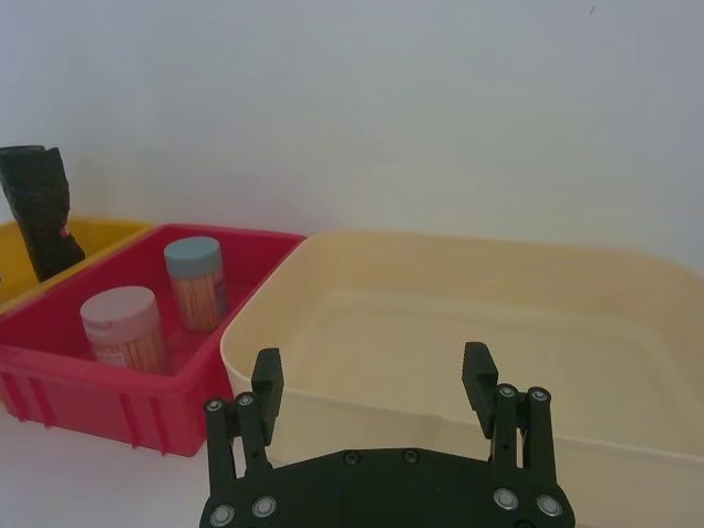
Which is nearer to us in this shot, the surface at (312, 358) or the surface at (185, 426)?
surface at (185, 426)
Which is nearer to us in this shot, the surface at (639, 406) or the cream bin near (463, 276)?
surface at (639, 406)
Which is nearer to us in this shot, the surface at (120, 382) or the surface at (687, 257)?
surface at (120, 382)
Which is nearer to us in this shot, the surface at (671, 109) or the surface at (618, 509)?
surface at (618, 509)
